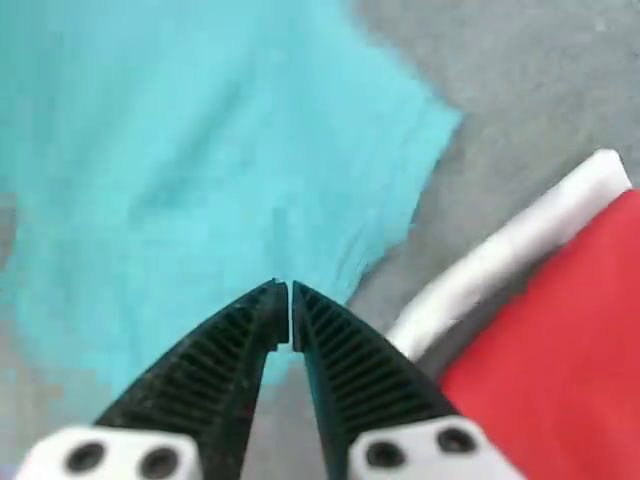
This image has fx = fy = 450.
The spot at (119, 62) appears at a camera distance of 0.192 meters.
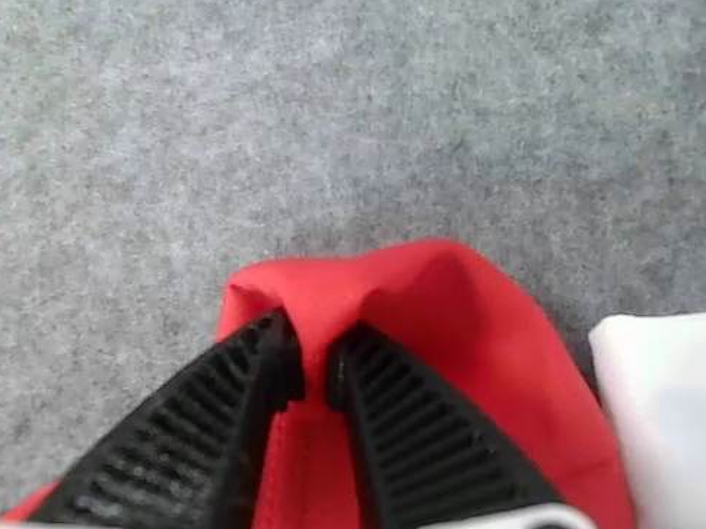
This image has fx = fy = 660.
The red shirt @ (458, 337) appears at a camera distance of 0.131 meters.
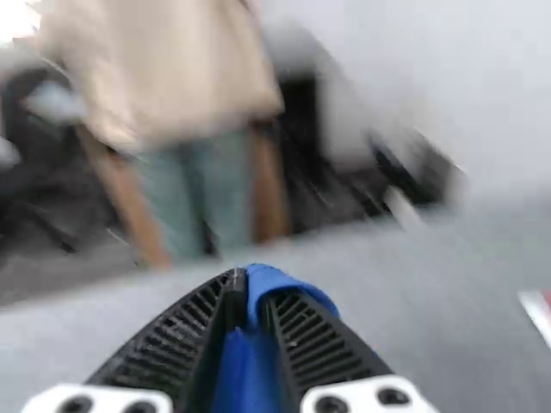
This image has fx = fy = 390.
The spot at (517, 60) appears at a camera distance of 0.978 meters.
